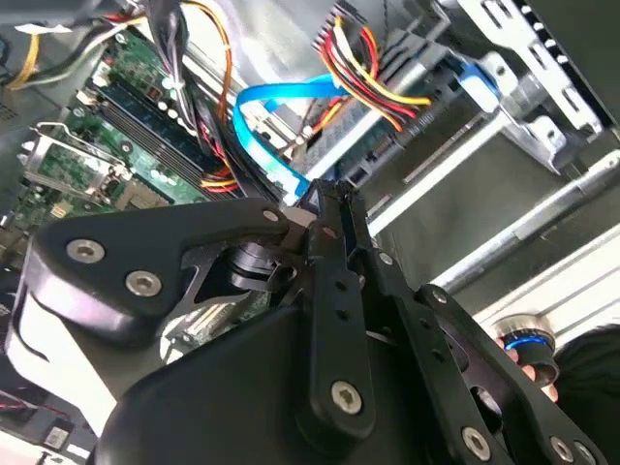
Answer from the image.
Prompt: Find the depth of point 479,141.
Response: 17 cm

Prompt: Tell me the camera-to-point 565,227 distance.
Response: 16 cm

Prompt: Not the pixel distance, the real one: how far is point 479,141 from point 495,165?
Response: 9 cm

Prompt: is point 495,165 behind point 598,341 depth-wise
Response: no

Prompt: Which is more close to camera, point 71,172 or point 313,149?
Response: point 313,149

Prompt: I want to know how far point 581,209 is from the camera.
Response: 16 cm

